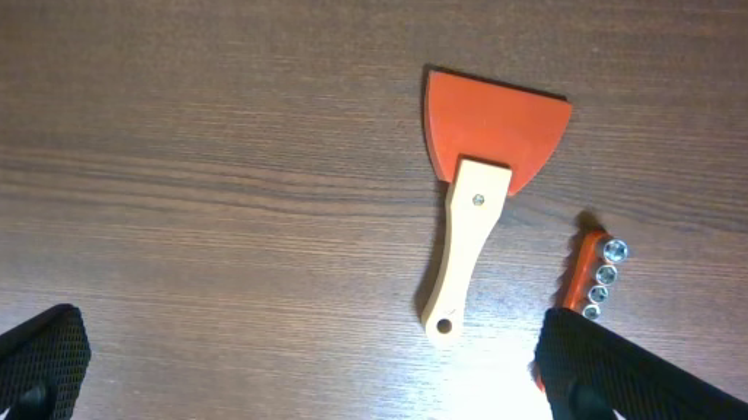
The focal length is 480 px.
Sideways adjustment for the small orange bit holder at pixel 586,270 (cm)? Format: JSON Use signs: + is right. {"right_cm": 18.7}
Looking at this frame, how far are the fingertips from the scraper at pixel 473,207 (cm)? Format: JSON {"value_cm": 24.4}
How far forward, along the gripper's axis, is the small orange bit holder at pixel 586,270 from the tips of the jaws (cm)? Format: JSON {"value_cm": 18.6}
